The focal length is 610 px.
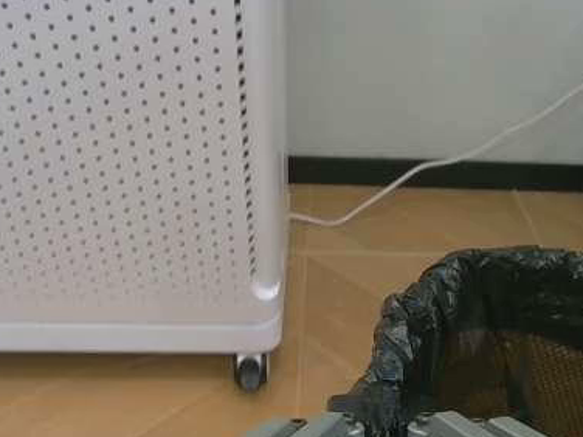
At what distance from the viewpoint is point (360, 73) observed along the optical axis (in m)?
1.096

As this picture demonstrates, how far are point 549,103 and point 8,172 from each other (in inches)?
35.41

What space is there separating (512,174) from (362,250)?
0.375 metres

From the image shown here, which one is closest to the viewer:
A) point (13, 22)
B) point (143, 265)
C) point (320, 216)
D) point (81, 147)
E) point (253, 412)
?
point (13, 22)

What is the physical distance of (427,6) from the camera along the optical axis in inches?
40.50

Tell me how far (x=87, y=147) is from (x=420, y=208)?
686mm

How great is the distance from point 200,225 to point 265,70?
0.170m

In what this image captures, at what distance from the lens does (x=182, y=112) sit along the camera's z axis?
1.881ft

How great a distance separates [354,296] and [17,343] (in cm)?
44.9

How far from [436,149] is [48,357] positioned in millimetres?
754

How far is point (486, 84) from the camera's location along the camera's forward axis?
1087 mm

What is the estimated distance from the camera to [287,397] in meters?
0.737

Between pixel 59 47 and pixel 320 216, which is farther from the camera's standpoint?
pixel 320 216

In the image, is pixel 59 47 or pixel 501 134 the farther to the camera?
pixel 501 134

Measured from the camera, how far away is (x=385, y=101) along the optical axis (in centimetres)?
111.7

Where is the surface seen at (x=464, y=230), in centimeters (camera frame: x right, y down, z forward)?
(30.8, 2.1, 106.3)

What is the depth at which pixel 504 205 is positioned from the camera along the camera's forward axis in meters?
1.137

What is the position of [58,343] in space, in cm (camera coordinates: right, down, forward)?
(-26.7, 14.5, 72.1)

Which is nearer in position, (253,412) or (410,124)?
(253,412)

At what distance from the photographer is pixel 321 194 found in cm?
117.1

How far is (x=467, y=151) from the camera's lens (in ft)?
3.791

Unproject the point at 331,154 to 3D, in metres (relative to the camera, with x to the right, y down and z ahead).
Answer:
(0.079, -0.121, 1.180)

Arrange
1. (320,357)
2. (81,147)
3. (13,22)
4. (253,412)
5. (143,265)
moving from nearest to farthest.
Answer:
1. (13,22)
2. (81,147)
3. (143,265)
4. (253,412)
5. (320,357)
